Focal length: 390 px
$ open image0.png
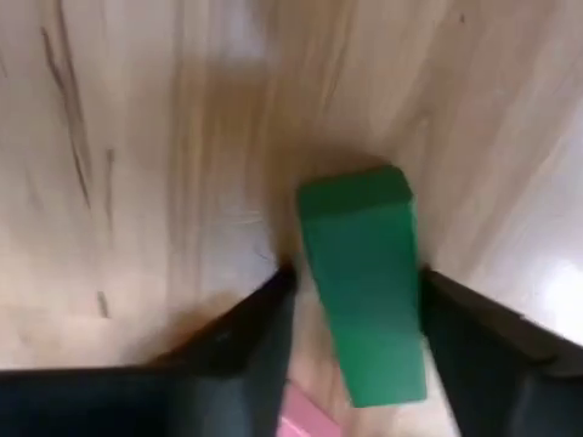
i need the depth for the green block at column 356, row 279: around 87 mm
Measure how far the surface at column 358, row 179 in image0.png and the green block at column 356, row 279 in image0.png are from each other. around 22 mm
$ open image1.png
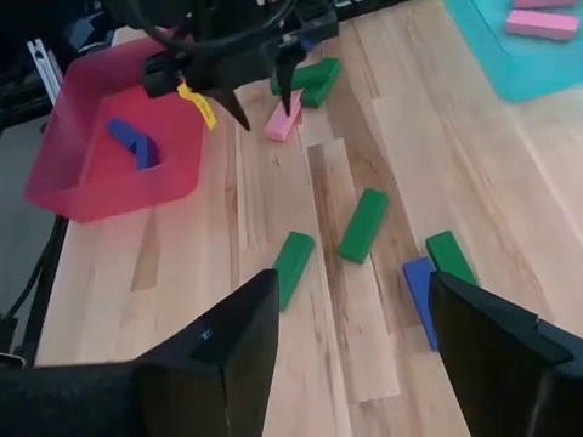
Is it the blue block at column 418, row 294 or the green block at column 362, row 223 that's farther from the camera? the green block
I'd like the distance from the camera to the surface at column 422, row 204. around 379 mm
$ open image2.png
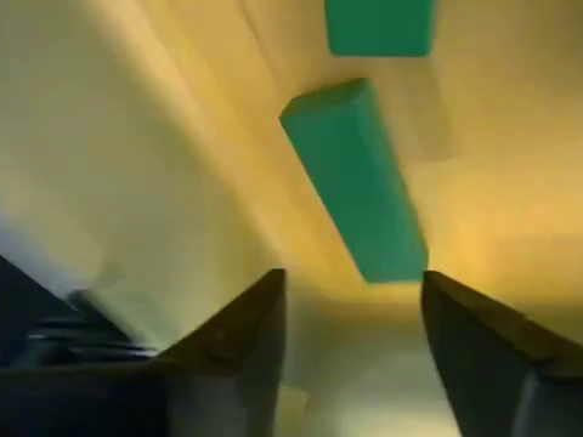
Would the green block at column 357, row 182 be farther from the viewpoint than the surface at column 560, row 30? yes
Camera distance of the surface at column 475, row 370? around 75 mm
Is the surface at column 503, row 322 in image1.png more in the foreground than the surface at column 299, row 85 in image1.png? yes
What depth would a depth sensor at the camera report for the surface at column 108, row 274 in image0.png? around 105 mm
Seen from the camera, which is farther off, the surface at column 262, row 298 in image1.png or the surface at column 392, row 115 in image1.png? the surface at column 392, row 115 in image1.png
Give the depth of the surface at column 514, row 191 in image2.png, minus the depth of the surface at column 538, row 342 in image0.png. 57 mm
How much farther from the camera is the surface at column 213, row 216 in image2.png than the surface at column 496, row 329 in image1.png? 83 mm
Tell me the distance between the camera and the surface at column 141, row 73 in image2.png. around 132 mm
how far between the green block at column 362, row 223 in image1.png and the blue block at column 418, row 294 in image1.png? around 87 mm
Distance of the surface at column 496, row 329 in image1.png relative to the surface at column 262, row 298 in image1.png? around 47 mm
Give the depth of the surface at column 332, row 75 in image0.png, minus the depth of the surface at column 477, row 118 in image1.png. -336 mm
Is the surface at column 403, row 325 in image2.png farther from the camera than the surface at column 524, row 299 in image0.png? yes
